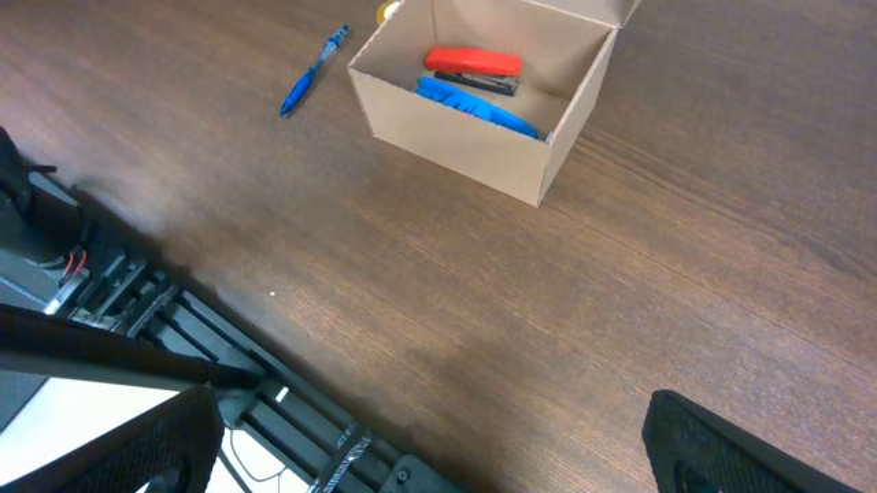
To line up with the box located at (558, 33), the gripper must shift right.
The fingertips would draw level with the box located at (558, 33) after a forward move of 0.381m.
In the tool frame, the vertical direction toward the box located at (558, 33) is up.
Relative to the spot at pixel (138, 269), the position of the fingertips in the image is lower.
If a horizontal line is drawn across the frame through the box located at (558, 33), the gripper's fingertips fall below it.
